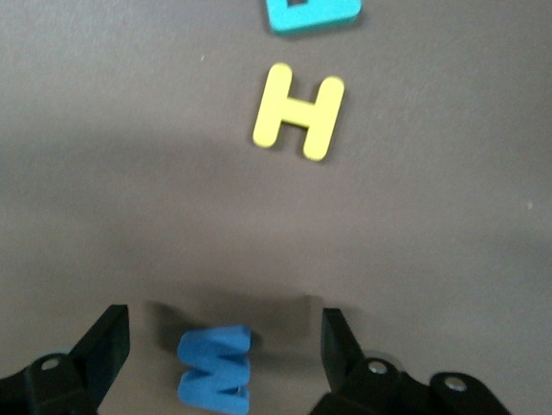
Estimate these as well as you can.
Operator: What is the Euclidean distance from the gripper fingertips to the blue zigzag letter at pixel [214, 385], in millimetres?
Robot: 23 millimetres
